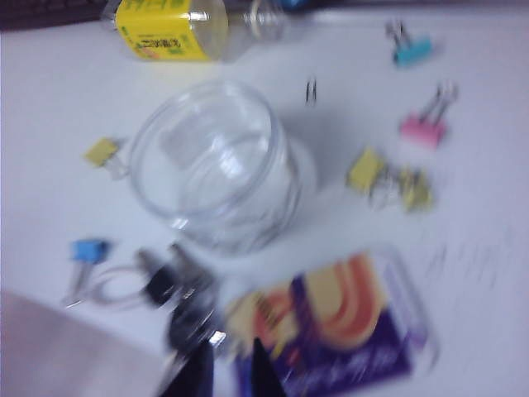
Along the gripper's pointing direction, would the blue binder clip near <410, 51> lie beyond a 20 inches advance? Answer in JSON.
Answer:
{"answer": false}
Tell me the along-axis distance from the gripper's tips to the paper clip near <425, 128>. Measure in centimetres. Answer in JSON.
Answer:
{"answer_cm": 18.0}
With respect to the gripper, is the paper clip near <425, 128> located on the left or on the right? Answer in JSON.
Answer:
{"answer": "right"}
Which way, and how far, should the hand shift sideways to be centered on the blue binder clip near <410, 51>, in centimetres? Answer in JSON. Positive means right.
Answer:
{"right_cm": 11.0}
